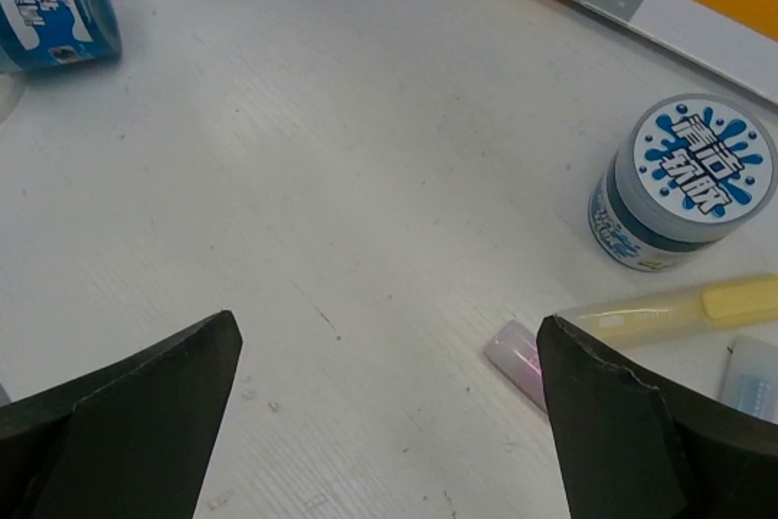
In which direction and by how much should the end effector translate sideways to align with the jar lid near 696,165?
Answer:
Measured sideways from the fingers, the position of the jar lid near 696,165 is 12.8 centimeters to the right.
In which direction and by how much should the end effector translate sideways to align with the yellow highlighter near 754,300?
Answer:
Measured sideways from the fingers, the position of the yellow highlighter near 754,300 is 17.4 centimeters to the right.
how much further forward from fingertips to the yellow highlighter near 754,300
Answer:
In the gripper's forward direction, the gap from the tips to the yellow highlighter near 754,300 measures 8.0 centimeters.
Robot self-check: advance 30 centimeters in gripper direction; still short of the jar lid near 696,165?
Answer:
Nope.
